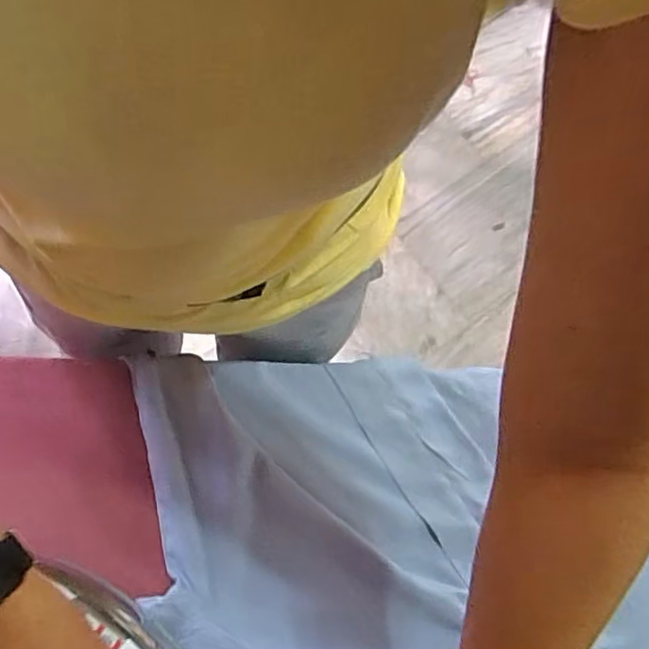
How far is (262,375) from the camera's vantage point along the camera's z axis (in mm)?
568

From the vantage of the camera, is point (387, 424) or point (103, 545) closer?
point (103, 545)

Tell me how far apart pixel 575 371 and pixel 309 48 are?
164mm

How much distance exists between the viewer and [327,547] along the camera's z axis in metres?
0.52

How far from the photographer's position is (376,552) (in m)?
0.52

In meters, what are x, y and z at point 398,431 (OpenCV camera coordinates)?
(0.061, 0.101, 0.573)

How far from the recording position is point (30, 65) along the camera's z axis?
0.775ft

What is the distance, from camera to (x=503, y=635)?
0.33m

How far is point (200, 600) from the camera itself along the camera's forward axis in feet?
1.53

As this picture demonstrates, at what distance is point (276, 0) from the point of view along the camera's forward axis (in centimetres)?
23.5

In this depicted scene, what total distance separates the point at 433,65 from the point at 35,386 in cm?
43.0

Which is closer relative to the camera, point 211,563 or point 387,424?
point 211,563

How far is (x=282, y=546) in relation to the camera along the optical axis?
0.51m

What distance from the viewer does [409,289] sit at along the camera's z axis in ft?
5.09

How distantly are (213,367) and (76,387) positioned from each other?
0.13m

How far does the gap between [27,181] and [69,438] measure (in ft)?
0.98

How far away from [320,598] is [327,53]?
1.313ft

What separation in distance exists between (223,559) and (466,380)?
272mm

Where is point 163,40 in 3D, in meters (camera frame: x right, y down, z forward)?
(-0.060, -0.097, 0.242)

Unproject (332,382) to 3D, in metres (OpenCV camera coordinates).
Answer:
(0.003, 0.059, 0.583)
